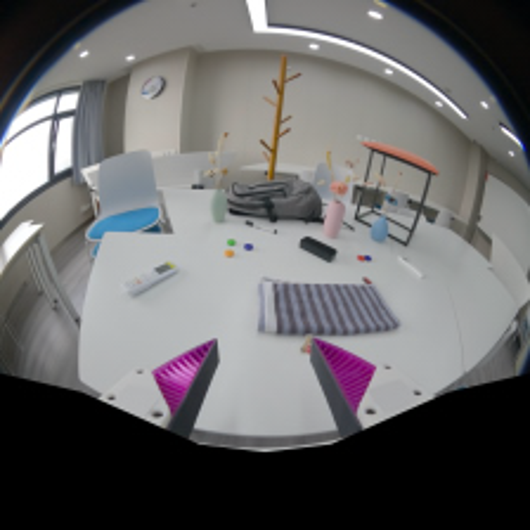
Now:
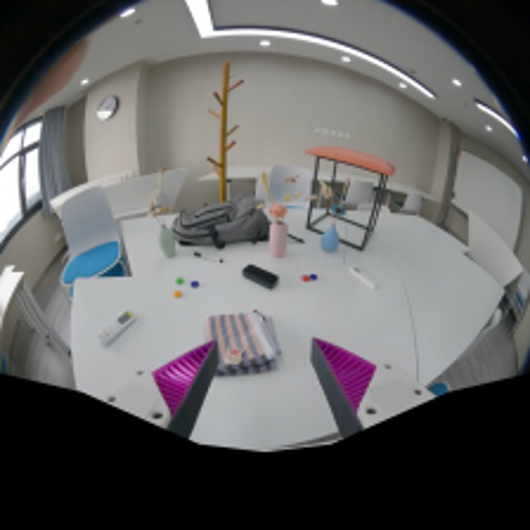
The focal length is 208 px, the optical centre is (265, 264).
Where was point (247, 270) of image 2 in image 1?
[304, 241]
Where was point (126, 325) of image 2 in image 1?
[164, 276]
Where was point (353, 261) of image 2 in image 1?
[400, 253]
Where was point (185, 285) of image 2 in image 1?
[238, 246]
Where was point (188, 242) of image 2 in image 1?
[239, 211]
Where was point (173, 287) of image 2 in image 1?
[224, 247]
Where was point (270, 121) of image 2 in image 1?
[315, 122]
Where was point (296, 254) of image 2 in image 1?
[348, 238]
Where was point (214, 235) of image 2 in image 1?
[268, 207]
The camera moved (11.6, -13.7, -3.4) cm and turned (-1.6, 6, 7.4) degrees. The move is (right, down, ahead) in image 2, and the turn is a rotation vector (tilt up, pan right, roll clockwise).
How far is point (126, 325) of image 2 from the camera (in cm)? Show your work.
In image 1: (164, 276)
Lens distortion: too large to triangulate
Depth ≈ 51.9 cm
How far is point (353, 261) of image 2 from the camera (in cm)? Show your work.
In image 1: (400, 253)
Lens distortion: too large to triangulate
Depth ≈ 90.6 cm
